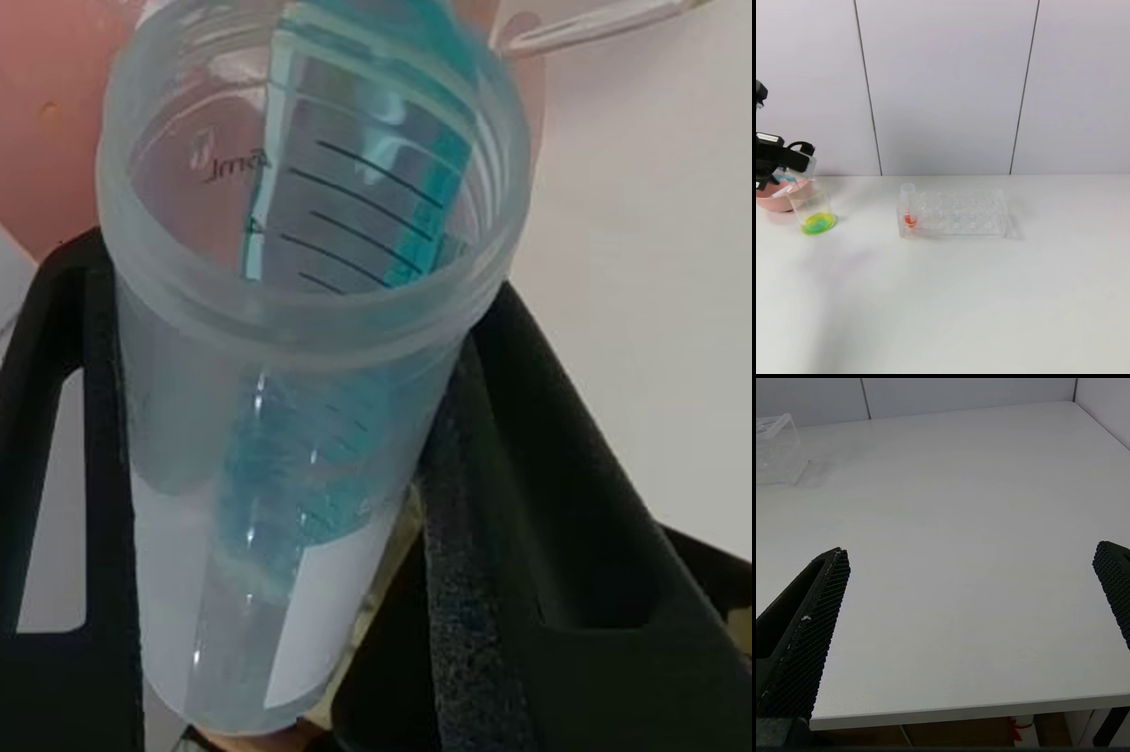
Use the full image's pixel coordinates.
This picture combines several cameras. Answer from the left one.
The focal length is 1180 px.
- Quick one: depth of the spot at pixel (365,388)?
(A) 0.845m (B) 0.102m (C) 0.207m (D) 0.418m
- (B) 0.102m
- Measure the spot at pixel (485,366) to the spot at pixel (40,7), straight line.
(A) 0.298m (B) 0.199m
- (B) 0.199m
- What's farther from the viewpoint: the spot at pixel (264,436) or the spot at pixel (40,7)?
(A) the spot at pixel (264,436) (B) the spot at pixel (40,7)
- (B) the spot at pixel (40,7)
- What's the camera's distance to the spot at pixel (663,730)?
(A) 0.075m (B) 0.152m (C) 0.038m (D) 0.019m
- (A) 0.075m
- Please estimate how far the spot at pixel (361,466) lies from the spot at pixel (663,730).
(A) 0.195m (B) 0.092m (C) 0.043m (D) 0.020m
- (C) 0.043m
